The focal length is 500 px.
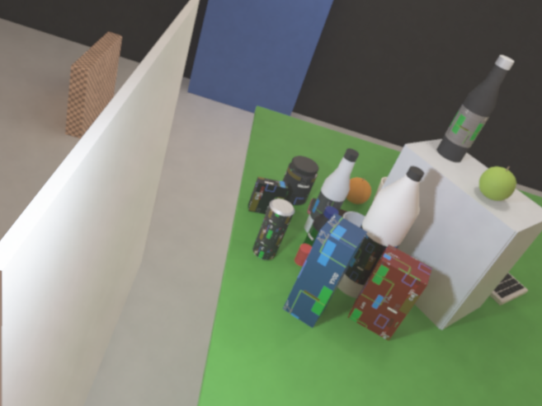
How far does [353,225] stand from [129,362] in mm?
1168

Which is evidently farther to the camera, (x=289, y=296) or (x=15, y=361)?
(x=289, y=296)

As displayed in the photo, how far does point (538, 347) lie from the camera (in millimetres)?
1116

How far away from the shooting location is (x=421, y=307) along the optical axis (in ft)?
3.576

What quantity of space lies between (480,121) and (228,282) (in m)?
0.611

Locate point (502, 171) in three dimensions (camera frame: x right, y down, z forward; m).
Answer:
(0.448, -0.061, 0.943)

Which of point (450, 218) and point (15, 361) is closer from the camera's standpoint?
point (15, 361)

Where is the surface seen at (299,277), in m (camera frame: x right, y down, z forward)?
(0.052, 0.139, 0.919)

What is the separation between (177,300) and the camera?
201.1 cm

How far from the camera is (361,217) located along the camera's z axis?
3.832ft

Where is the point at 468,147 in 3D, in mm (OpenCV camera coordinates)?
(423, -119, 1050)

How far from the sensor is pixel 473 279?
3.218ft

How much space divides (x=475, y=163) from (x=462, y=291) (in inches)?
11.57

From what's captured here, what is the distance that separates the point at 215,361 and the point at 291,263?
0.317 metres

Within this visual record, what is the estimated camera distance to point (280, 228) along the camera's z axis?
3.322ft

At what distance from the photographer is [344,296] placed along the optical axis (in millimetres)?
1055

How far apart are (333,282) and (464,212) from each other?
31.3 cm

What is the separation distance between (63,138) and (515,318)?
2.291m

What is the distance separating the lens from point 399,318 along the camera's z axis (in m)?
0.953

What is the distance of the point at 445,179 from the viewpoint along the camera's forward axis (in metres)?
0.995
